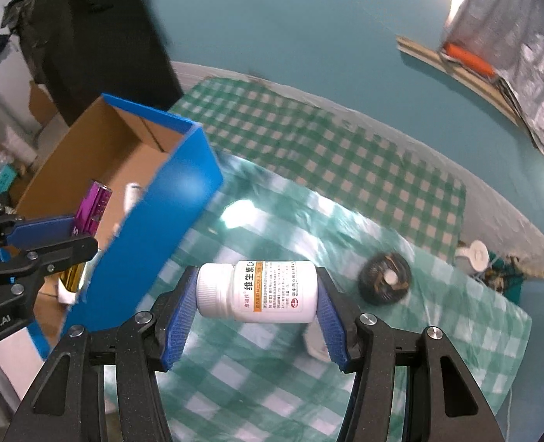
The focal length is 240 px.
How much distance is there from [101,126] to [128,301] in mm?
272

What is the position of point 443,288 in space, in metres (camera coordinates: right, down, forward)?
(0.218, 0.087, 0.237)

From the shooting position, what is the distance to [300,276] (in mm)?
108

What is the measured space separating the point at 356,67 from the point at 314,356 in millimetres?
699

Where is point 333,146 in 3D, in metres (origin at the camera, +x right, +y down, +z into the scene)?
(0.194, -0.232, 0.711)

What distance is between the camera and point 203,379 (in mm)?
220

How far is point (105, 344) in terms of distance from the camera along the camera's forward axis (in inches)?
2.40

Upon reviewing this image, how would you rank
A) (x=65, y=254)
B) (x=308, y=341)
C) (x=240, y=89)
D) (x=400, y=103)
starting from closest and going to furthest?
(x=65, y=254) < (x=308, y=341) < (x=400, y=103) < (x=240, y=89)

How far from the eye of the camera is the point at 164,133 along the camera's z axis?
27.2 centimetres

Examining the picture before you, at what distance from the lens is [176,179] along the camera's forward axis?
0.217m

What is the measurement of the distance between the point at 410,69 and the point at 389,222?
17.04 inches

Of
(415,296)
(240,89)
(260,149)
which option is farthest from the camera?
(240,89)

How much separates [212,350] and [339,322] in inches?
8.20

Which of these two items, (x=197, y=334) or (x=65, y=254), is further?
(x=197, y=334)

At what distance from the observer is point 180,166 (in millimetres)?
211

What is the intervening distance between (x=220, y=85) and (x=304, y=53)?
41.2cm

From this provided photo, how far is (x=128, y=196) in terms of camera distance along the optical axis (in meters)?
0.284

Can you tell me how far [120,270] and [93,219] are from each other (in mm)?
94

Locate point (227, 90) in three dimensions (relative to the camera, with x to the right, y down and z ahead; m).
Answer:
(-0.173, -0.526, 0.853)

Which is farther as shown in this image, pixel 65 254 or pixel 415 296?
pixel 415 296

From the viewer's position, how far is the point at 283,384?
0.707ft

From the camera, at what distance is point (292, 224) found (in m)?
0.283

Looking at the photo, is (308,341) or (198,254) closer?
(308,341)
